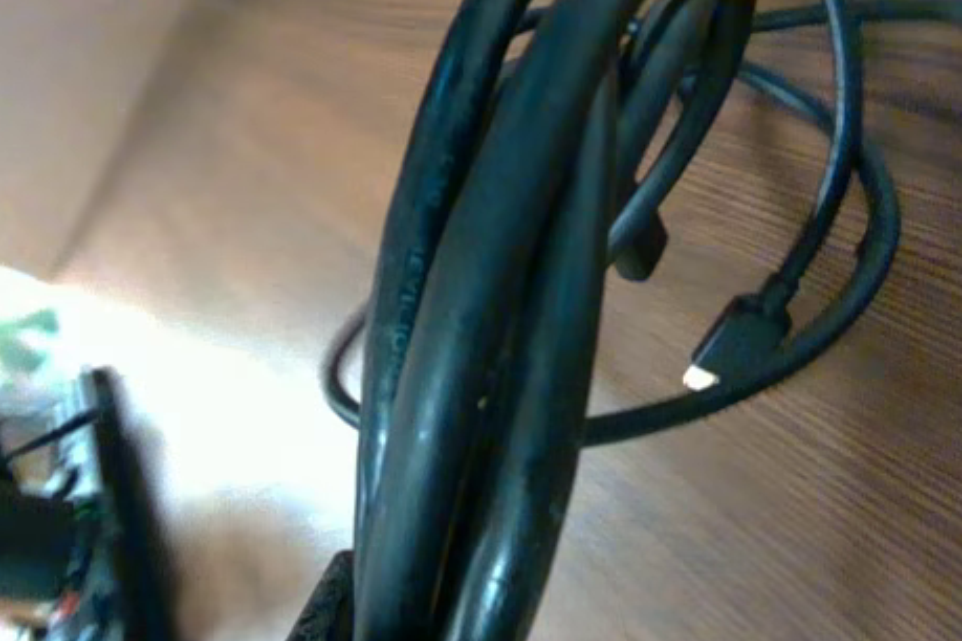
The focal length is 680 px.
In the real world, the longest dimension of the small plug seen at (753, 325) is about 3 cm.
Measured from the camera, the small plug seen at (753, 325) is 17 cm away.
